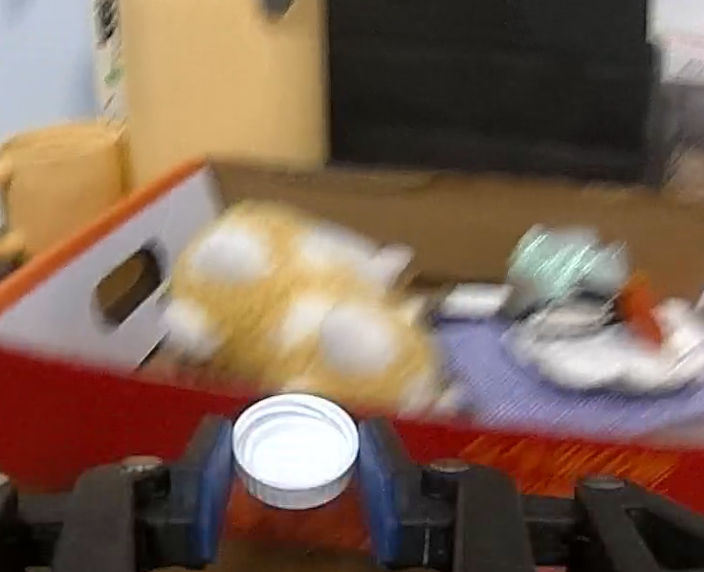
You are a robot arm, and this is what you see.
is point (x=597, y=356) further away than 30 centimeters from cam no
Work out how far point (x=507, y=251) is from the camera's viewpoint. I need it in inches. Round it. 16
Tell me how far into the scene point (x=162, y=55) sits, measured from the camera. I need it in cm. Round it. 41
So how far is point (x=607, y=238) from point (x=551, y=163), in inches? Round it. 5
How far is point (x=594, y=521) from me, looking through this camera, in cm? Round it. 8
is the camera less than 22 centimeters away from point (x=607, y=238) no
